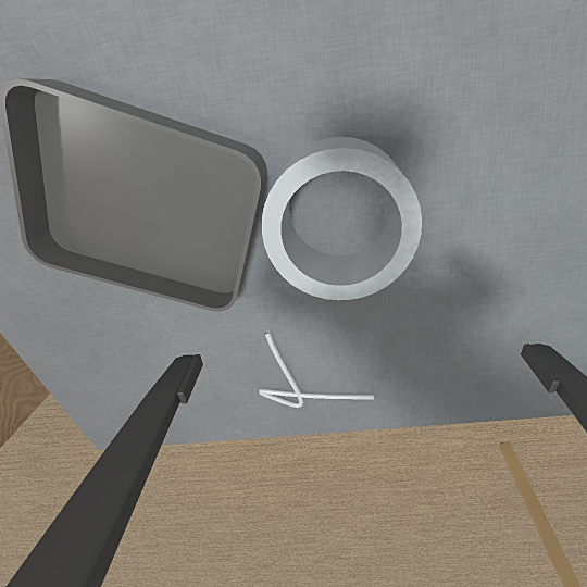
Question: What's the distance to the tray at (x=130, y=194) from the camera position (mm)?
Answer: 249 millimeters.

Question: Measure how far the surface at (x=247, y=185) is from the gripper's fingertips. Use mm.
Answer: Roughly 177 millimeters.

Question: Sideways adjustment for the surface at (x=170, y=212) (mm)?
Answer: From here, 127 millimeters left.

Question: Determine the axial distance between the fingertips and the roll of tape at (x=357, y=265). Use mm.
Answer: Looks like 141 millimeters.

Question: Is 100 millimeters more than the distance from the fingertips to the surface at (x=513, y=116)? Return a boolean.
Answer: false

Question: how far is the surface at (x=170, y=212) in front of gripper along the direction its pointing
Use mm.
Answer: Around 166 millimeters to go.

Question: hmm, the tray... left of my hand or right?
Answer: Left, as far as I can tell.

